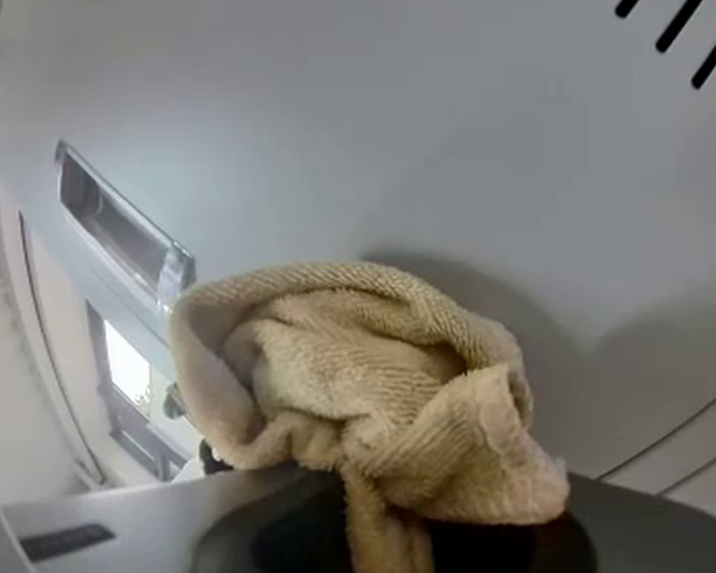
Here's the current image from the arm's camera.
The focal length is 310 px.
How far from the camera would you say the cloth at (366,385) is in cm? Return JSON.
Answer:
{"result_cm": 8.0}
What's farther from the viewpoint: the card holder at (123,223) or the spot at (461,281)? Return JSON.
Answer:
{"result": "card holder at (123,223)"}
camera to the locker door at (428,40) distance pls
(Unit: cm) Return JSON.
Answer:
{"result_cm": 5.6}
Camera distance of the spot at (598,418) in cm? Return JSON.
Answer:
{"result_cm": 7.5}
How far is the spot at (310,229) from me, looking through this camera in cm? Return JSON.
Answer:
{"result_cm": 8.6}
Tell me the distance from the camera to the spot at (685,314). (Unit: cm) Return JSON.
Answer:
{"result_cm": 5.4}
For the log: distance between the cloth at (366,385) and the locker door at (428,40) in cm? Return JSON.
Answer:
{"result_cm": 8.4}
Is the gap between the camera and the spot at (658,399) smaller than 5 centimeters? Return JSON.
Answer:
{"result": false}
